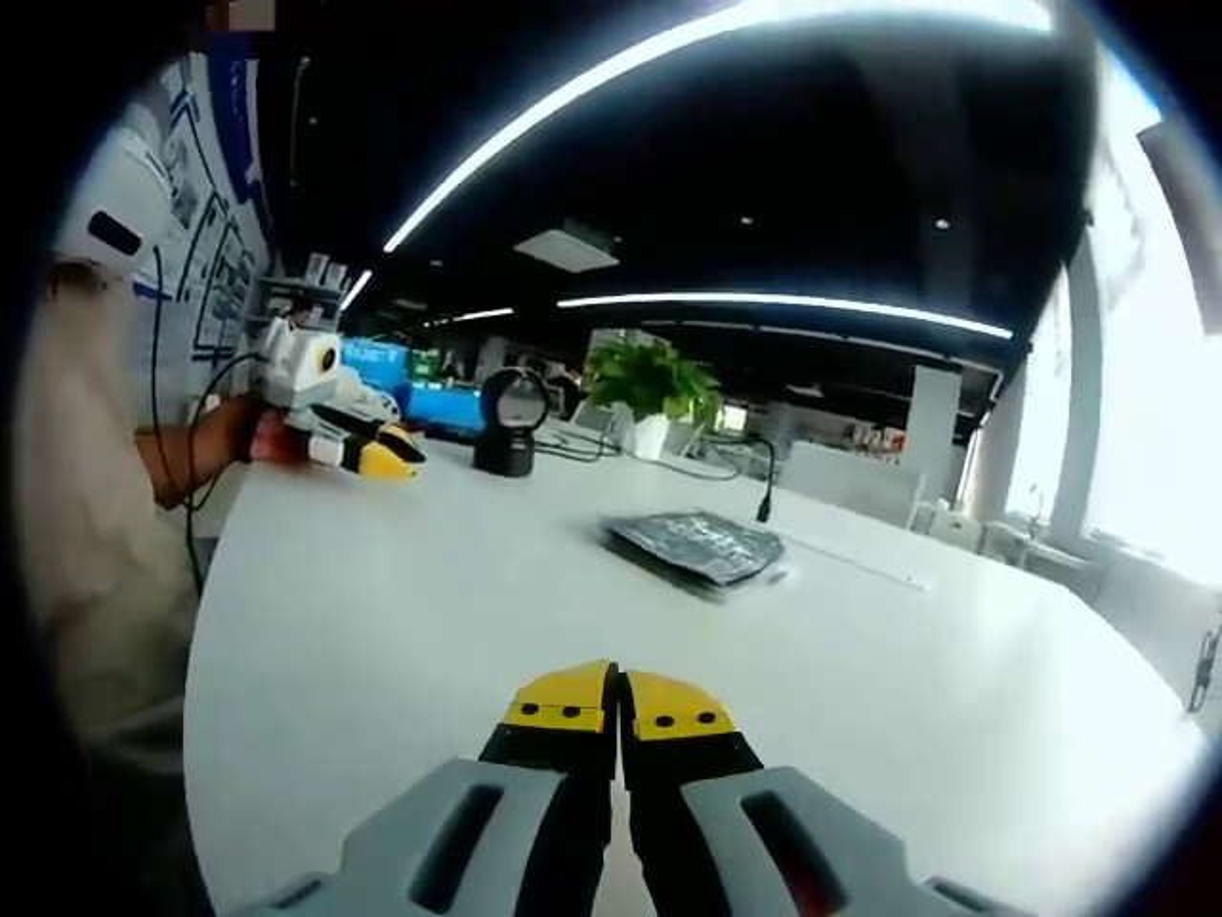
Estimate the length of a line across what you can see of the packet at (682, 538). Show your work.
Actual size ≈ 14.6 cm
Edges: (612, 517), (769, 565)
Apparent size = √((769 - 612)² + (565 - 517)²) = 164 px
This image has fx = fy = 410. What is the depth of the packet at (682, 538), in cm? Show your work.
Depth = focal length × actual size / apparent size = 410 × 14.6 / 164 = 36.5 cm
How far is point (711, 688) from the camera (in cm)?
16.2
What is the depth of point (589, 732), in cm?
7.2
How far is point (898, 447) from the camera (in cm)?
424.3
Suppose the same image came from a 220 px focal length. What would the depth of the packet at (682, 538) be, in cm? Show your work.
Depth = focal length × actual size / apparent size = 220 × 14.6 / 164 = 19.6 cm
